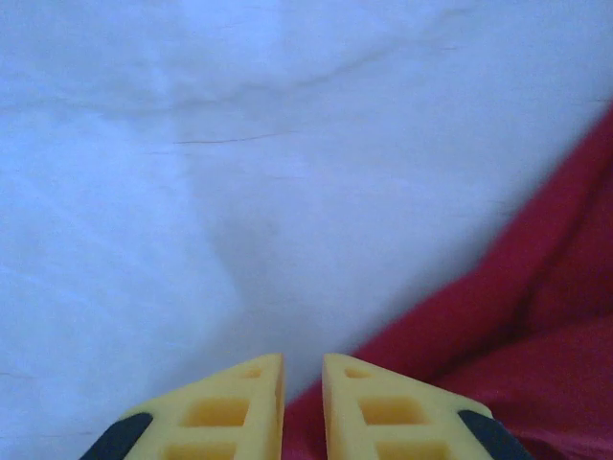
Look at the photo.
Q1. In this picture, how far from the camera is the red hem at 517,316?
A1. It's roughly 122 millimeters from the lens.

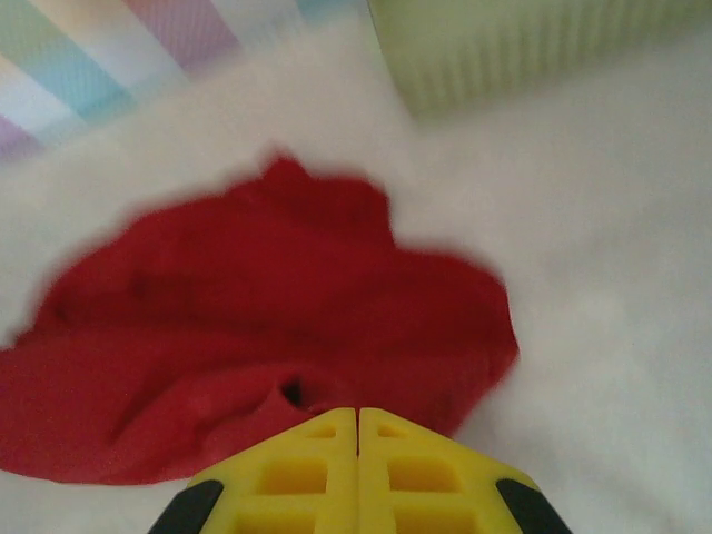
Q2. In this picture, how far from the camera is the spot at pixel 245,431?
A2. It's roughly 310 millimeters from the lens.

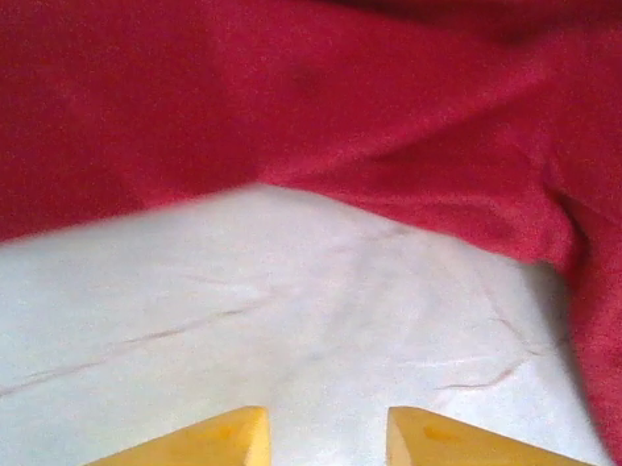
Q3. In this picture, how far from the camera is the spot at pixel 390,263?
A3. It's roughly 131 millimeters from the lens.

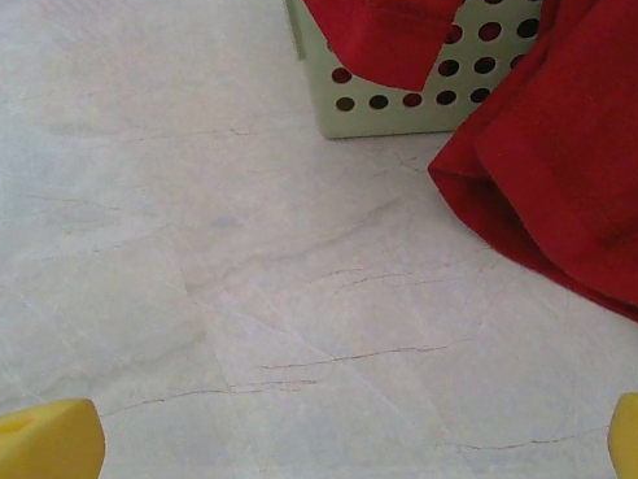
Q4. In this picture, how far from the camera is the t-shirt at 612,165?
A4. It's roughly 159 millimeters from the lens.

